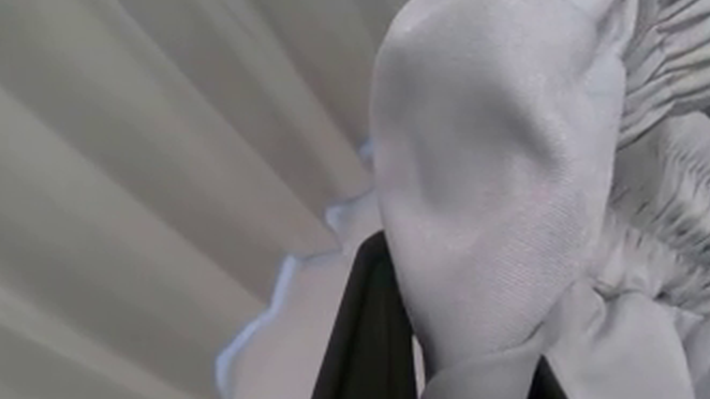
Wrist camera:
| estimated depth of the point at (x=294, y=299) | 1.50 meters. |
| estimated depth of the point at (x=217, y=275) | 1.40 meters. |
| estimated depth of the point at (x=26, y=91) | 1.05 meters. |
